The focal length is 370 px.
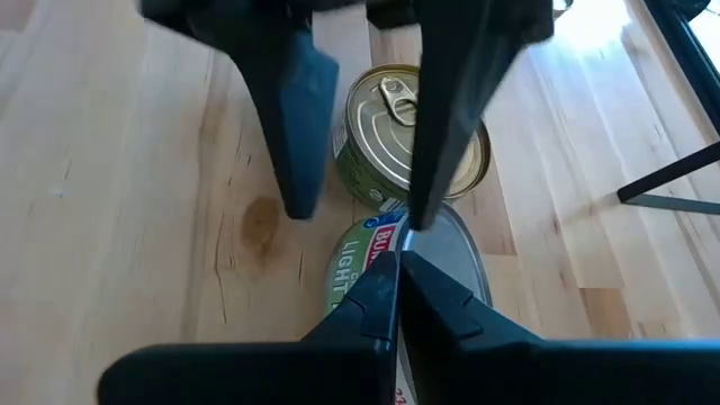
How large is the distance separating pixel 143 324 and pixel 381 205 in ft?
0.389

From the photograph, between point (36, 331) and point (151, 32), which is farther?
point (151, 32)

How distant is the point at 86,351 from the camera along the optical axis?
0.133 m

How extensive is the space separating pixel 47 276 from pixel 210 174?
0.073 meters

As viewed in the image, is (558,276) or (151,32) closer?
(151,32)

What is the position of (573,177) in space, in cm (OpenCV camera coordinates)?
(15.6, -2.1, 27.7)

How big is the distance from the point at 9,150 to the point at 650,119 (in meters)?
0.479

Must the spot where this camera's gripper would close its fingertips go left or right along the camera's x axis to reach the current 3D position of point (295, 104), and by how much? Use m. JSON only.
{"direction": "left", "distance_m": 0.038}

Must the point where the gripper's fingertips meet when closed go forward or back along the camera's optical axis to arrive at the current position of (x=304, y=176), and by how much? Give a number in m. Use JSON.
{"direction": "forward", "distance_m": 0.030}

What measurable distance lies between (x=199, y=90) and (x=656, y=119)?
1.355ft

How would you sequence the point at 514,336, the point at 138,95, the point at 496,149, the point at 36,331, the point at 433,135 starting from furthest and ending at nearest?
1. the point at 496,149
2. the point at 138,95
3. the point at 36,331
4. the point at 433,135
5. the point at 514,336

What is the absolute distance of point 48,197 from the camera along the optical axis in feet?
0.488

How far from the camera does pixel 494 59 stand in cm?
11.2

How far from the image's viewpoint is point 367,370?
0.035 metres

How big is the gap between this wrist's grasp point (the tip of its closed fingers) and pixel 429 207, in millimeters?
19

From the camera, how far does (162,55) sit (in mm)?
195

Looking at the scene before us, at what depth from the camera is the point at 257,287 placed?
164mm

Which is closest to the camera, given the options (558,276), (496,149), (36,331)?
(36,331)

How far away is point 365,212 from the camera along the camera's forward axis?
7.86 inches

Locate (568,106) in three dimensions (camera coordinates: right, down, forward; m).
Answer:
(0.173, -0.085, 0.315)

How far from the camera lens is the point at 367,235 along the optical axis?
0.431 ft

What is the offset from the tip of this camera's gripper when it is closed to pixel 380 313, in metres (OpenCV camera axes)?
(-0.008, 0.002, -0.041)

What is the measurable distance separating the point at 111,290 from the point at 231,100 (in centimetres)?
10.9

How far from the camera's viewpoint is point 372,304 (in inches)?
2.82

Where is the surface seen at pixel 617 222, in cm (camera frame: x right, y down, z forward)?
(18.7, 1.3, 27.3)

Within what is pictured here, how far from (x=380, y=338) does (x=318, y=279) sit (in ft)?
0.390

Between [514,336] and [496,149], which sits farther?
[496,149]
